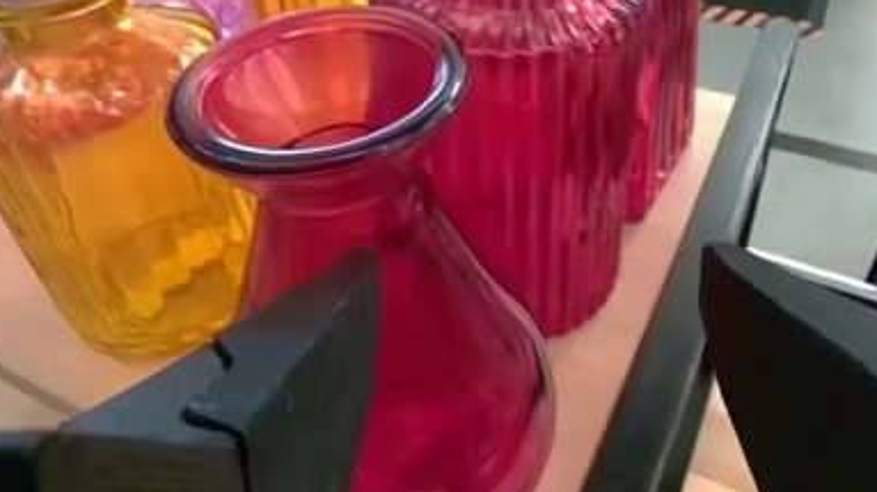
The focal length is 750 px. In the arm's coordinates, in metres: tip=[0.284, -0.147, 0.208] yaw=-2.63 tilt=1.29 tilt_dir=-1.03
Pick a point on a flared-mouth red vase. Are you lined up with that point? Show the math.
Flared-mouth red vase: at (456, 364)
Spot straight below the gripper: (554, 440)
Gap right in the image ≈ -0.016 m
Gap up in the image ≈ 0.001 m
Image right, in the arm's axes = (cos(yaw), sin(yaw)) = (cos(-2.63), sin(-2.63)) = (-0.872, -0.490)
Image up, in the arm's axes = (-sin(yaw), cos(yaw)) = (0.490, -0.872)
Move = gap right × image right + gap up × image up = -0.016 × (-0.872, -0.490) + 0.001 × (0.490, -0.872) = (0.014, 0.007) m
Goal = tip + move = (0.284, -0.147) + (0.014, 0.007) = (0.298, -0.140) m
Length of the move = √(0.014² + 0.007²) = 0.016 m
Lined up (within 0.02 m)? 0.016 < 0.02, so yes
